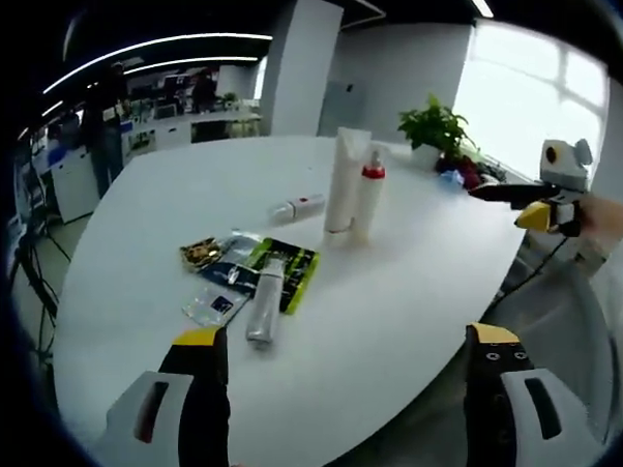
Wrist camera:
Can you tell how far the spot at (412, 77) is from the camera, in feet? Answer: 6.4 ft
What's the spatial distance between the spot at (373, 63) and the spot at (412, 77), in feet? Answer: 2.3 ft
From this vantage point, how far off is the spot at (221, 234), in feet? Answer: 1.2 ft
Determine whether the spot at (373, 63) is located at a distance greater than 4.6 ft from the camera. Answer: yes
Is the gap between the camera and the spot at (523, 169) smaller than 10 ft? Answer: yes
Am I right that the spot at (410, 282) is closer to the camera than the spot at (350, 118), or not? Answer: yes
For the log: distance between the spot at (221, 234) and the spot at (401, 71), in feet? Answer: 9.6 ft
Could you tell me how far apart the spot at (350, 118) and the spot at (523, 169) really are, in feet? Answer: 8.0 ft
